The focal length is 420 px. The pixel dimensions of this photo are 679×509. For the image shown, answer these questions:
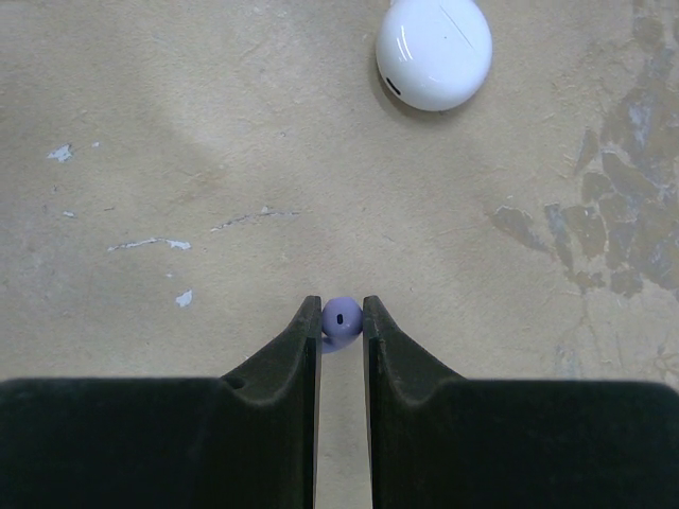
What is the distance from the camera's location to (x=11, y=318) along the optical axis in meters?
0.154

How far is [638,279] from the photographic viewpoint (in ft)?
0.700

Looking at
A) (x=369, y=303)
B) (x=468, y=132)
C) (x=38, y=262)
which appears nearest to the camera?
(x=369, y=303)

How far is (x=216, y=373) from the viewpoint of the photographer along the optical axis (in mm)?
171

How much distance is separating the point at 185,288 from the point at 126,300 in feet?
0.073

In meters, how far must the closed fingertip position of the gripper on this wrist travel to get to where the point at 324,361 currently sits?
0.042

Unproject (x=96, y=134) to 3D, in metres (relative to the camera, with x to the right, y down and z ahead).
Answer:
(-0.096, -0.049, 0.159)

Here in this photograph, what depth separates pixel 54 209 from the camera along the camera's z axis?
0.513ft

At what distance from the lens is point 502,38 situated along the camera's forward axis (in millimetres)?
193

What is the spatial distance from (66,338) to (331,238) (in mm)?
111

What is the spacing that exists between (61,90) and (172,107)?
4.0 centimetres

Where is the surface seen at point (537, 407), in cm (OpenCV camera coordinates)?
(1.5, 1.2, 3.3)

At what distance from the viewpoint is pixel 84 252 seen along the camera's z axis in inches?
6.26

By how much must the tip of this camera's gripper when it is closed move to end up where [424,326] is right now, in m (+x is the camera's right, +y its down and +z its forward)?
(0.037, 0.014, 0.040)

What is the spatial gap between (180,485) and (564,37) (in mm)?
242

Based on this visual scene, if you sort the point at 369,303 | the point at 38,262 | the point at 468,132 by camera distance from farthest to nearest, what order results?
the point at 468,132
the point at 38,262
the point at 369,303

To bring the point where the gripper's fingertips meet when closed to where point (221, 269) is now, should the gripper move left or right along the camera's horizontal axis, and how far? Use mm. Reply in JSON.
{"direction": "left", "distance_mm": 50}

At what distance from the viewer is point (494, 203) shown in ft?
0.639

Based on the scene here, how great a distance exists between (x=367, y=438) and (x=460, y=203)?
0.114 metres

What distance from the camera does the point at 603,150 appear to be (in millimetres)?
207

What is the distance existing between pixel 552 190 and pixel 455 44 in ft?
0.278

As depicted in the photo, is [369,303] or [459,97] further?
[459,97]

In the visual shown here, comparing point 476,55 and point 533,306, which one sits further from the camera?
point 533,306

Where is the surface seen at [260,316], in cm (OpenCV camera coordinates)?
(-3.6, 2.3, 17.4)

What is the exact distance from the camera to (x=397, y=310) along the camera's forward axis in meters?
0.186

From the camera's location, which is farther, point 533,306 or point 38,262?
point 533,306

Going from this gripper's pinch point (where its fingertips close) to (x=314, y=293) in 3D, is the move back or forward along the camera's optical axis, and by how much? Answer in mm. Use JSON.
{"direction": "forward", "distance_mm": 28}
